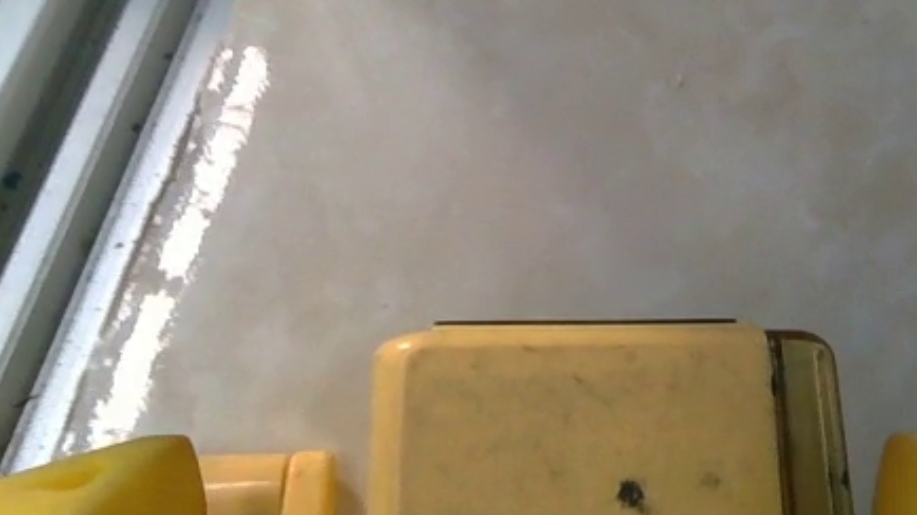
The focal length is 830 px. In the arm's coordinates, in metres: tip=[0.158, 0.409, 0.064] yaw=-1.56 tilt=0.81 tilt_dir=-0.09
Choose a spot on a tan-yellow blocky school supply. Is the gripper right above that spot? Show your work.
Tan-yellow blocky school supply: at (579, 494)
Spot straight below the gripper: (539, 478)
Error right in the picture ~ 0.004 m
Error up in the picture ~ -0.001 m
Picture right, in the arm's axes = (cos(yaw), sin(yaw)) = (cos(-1.56), sin(-1.56)) = (0.011, -1.000)
Picture up, in the arm's axes = (-sin(yaw), cos(yaw)) = (1.000, 0.011)
Move = error right * picture right + error up * picture up = 0.004 * (0.011, -1.000) + (-0.001) * (1.000, 0.011) = (-0.001, -0.004) m
New position = tip + move = (0.158, 0.409) + (-0.001, -0.004) = (0.157, 0.405) m
Distance to move = sqrt((-0.001)**2 + (-0.004)**2) = 0.004 m
Lined up (within 0.02 m)? 0.004 < 0.02, so yes
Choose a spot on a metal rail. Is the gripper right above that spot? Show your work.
Metal rail: at (53, 9)
Spot straight below the gripper: (539, 478)
Error right in the picture ~ -0.089 m
Error up in the picture ~ 0.085 m
Picture right, in the arm's axes = (cos(yaw), sin(yaw)) = (cos(-1.56), sin(-1.56)) = (0.011, -1.000)
Picture up, in the arm's axes = (-sin(yaw), cos(yaw)) = (1.000, 0.011)
Move = error right * picture right + error up * picture up = -0.089 * (0.011, -1.000) + 0.085 * (1.000, 0.011) = (0.084, 0.090) m
New position = tip + move = (0.158, 0.409) + (0.084, 0.090) = (0.242, 0.499) m
Distance to move = sqrt(0.084**2 + 0.090**2) = 0.123 m
Lined up (within 0.02 m)? 0.123 >= 0.02, so no
